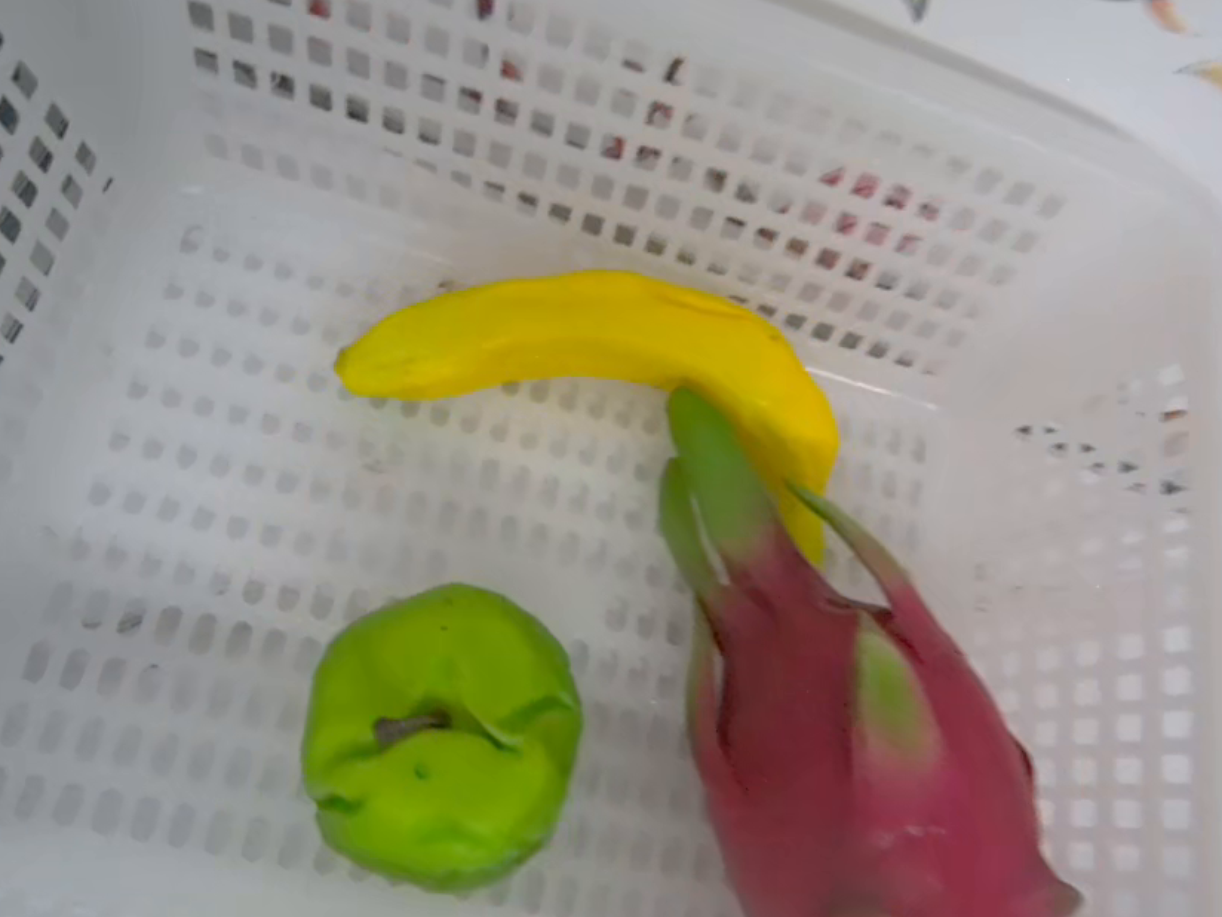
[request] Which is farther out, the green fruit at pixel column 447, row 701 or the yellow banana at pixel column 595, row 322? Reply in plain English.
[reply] I think the yellow banana.
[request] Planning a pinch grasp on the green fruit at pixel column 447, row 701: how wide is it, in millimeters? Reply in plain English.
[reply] Something like 61 mm.
